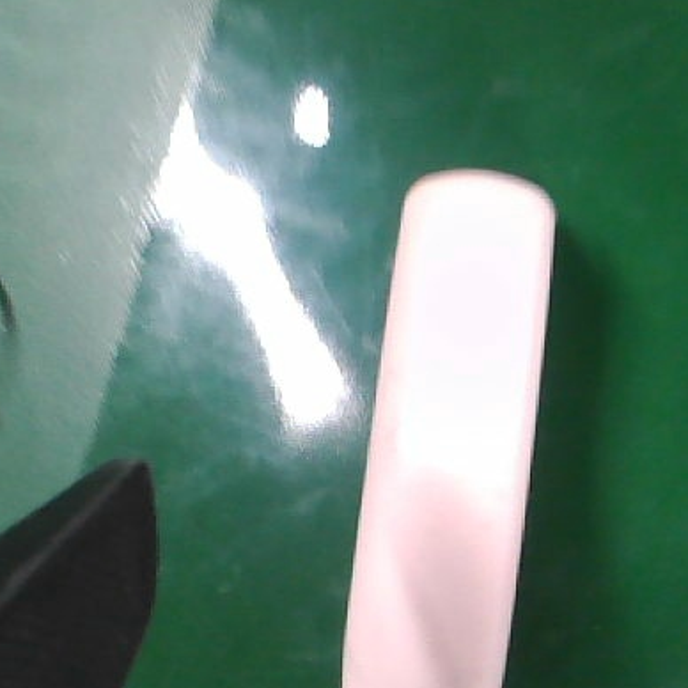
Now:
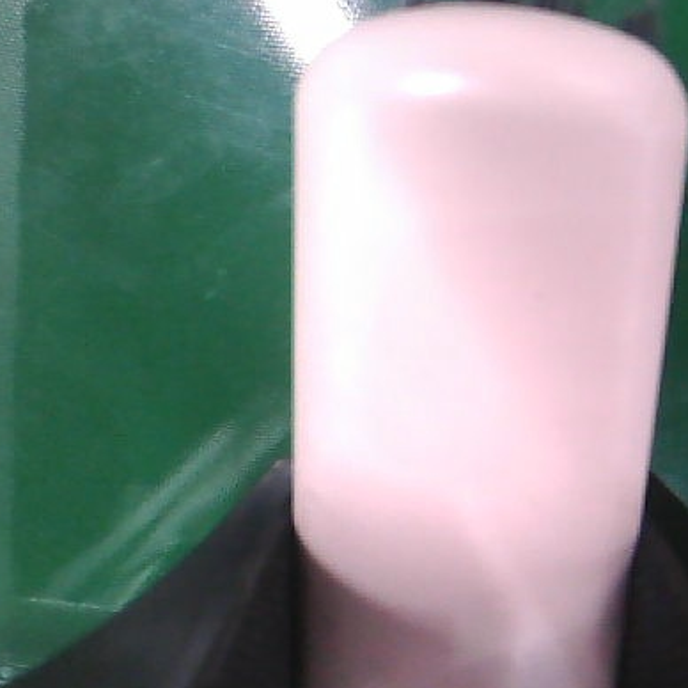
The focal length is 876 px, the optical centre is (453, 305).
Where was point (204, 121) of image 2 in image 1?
[245, 439]
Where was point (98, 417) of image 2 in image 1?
out of view
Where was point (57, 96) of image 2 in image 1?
[128, 414]
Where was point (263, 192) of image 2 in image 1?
[285, 500]
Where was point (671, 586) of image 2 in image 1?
on the gripper
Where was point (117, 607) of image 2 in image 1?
out of view
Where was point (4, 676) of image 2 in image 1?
out of view
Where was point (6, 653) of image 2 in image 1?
out of view
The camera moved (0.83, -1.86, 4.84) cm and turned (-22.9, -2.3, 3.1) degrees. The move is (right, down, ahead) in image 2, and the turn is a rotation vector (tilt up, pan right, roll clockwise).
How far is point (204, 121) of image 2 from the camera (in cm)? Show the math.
Same point in image 1: (245, 439)
Lens distortion: small
Without the rotation = (245, 439) rotated by (22.9, 2.3, -3.1) degrees = (277, 94)
Parallax in x = 277 - 204 = 73 px
Pixels from centre = 277 - 453 = -176 px
Depth = (focal length * move right - pixels from centre * move ahead) / parallax = (876 * 0.83 - (-176) * 4.84) / 73 = (727.08 - (-851.84)) / 73 = 1578.92 / 73 = 21.6 cm
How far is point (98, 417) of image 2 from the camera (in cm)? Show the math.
Same point in image 1: out of view, so can't triangulate
Depth by eye ≈ 24.5 cm
